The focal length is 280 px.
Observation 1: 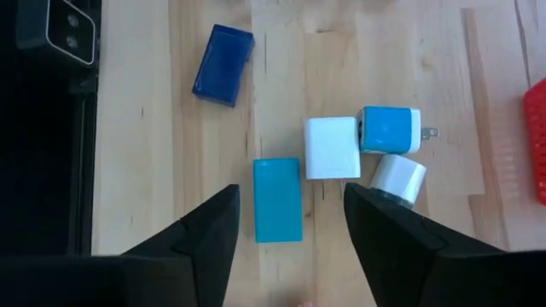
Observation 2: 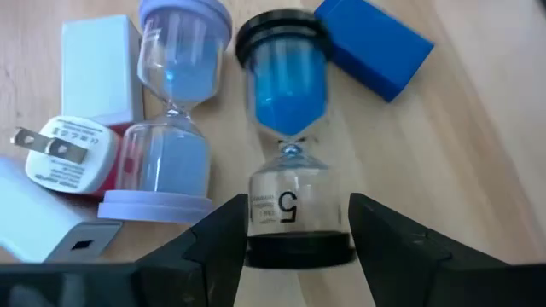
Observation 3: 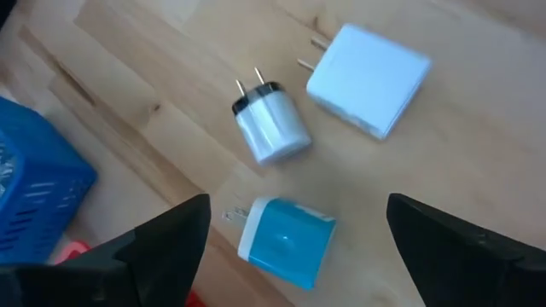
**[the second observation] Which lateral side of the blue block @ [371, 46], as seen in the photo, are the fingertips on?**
left

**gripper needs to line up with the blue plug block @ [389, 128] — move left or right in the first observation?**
right

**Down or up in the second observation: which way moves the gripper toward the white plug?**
up

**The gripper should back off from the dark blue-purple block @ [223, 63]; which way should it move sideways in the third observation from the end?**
right

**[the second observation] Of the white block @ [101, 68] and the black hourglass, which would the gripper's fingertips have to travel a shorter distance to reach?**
black hourglass

